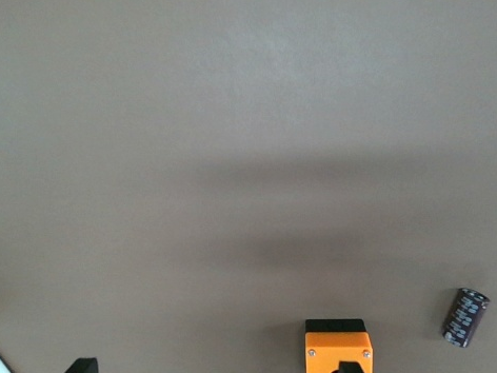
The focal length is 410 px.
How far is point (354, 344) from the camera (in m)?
0.44
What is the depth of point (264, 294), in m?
0.50
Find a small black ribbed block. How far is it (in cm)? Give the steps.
Pixel: (464, 317)
Endpoints: (451, 342), (476, 290)
Size in the image = √((476 − 451)² + (342 − 290)²) = 58 px
True size ≈ 6.6 cm
Depth = focal length × true size ÷ size in the image = 410 × 6.6 ÷ 58 = 46.7 cm
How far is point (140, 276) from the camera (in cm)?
51.7
